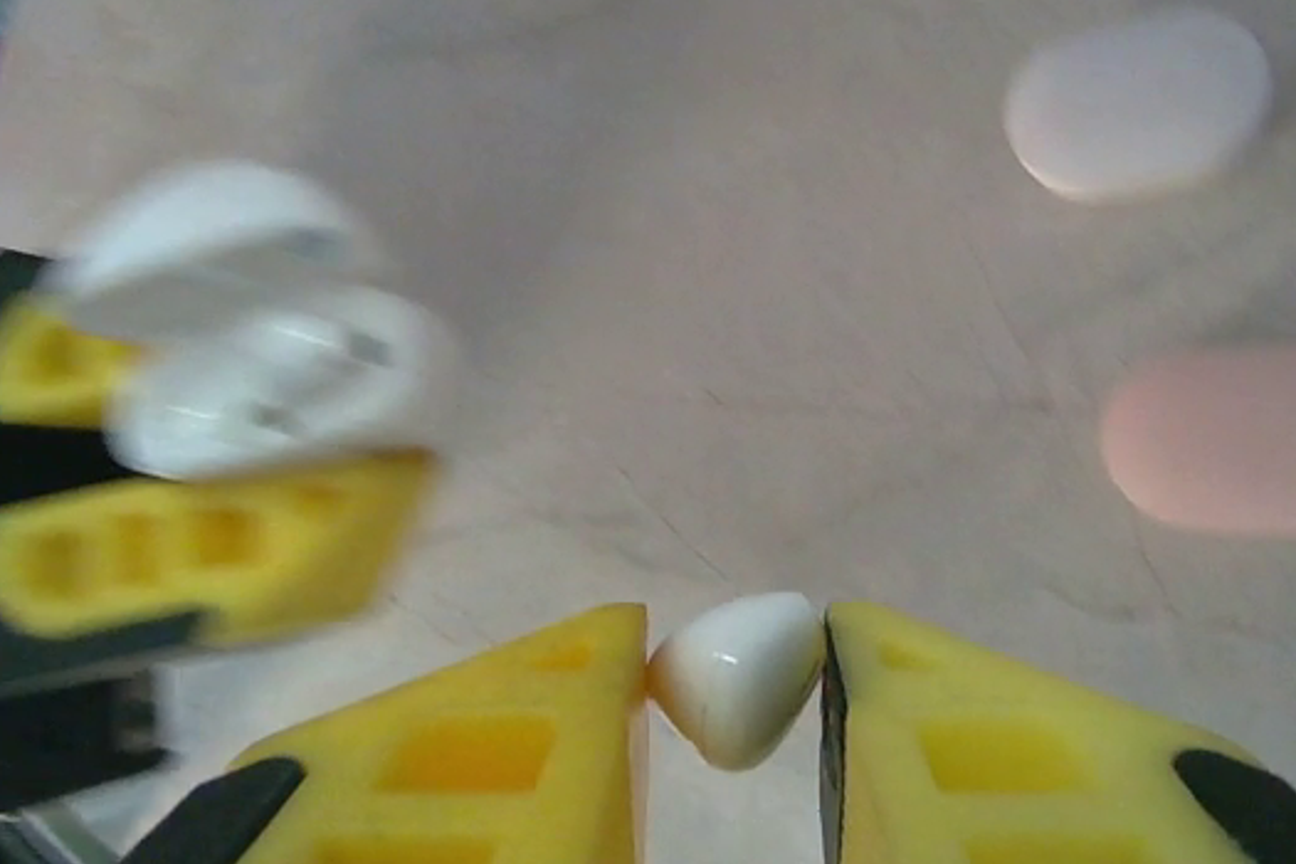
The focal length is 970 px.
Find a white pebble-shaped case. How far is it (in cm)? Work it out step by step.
Location: (1141, 102)
Opposite edges: (1118, 24), (1162, 194)
Size in pixels = sqrt((1162 - 1118)**2 + (194 - 24)**2) = 176 px
Actual size ~ 4.2 cm
Distance from the camera = focal length * actual size / size in pixels = 970 * 4.2 / 176 = 23.1 cm
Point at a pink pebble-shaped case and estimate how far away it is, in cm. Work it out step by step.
Location: (1252, 438)
Opposite edges: (1255, 346), (1255, 536)
Size in pixels = 536 - 346 = 190 px
Actual size ~ 4.1 cm
Distance from the camera = focal length * actual size / size in pixels = 970 * 4.1 / 190 = 20.9 cm
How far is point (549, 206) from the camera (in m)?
0.344
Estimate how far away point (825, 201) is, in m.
0.292
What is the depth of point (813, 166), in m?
0.296
